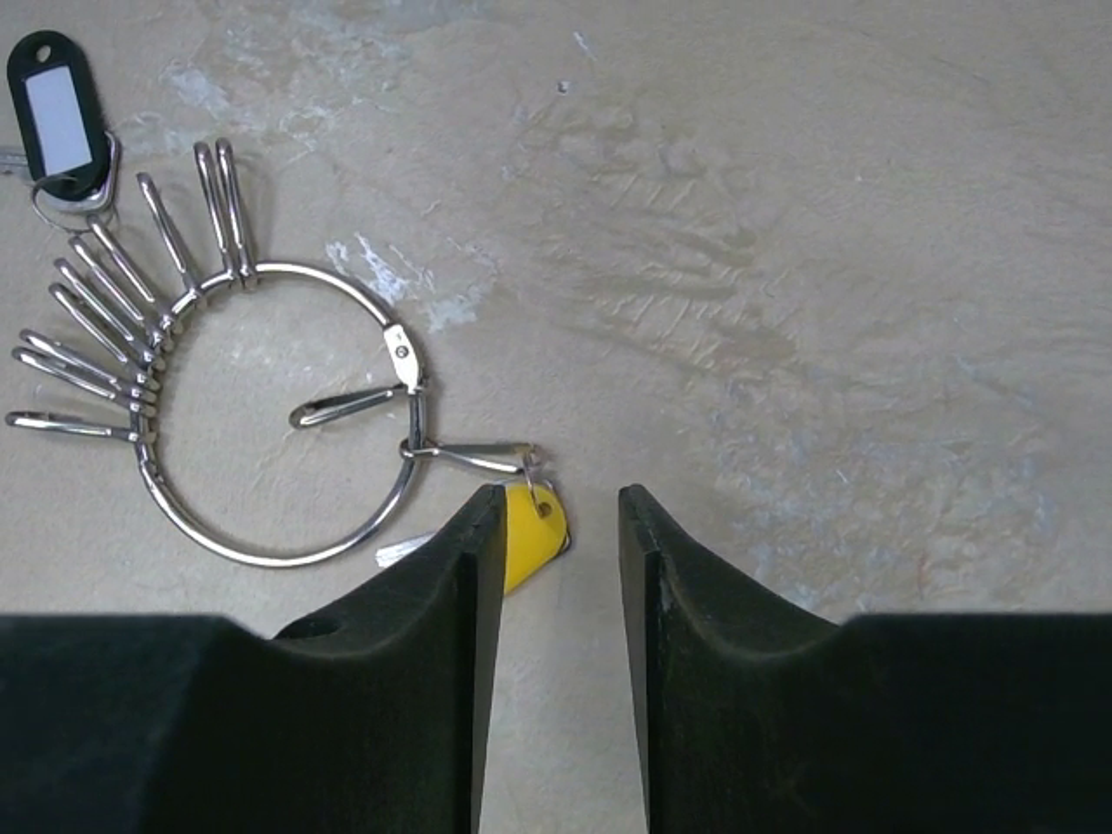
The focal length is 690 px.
| length (the white label at x=56, y=112) | 0.029 metres |
| the white label at x=56, y=112 width estimate | 0.013 metres |
